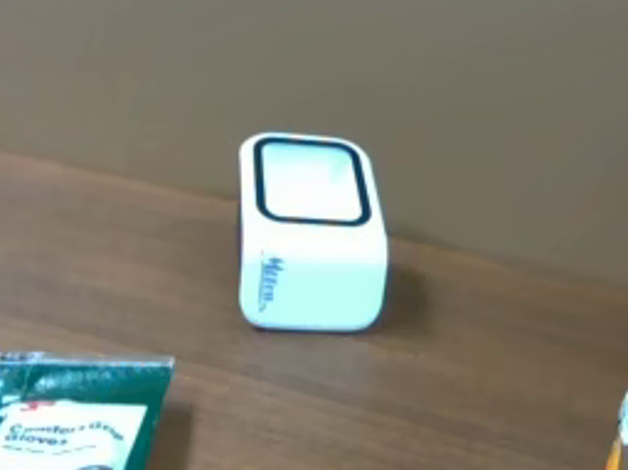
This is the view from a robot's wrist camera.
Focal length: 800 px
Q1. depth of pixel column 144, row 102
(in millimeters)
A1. 655

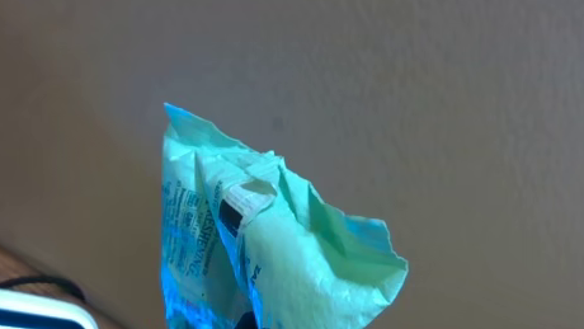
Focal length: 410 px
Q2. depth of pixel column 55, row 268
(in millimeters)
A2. 271

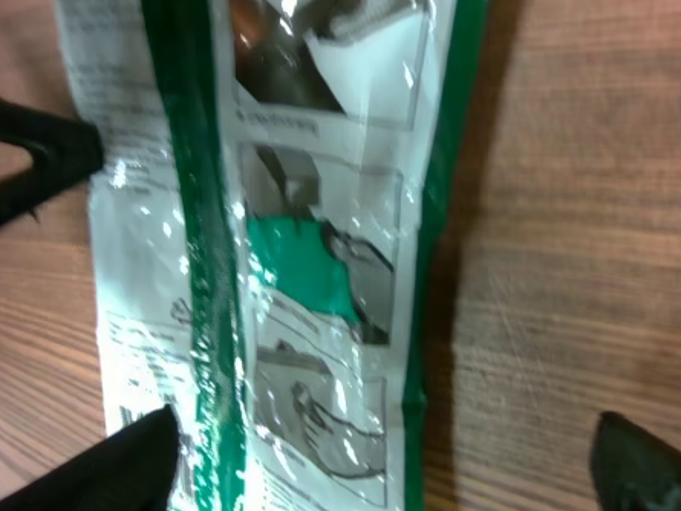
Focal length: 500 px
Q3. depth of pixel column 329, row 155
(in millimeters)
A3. 103

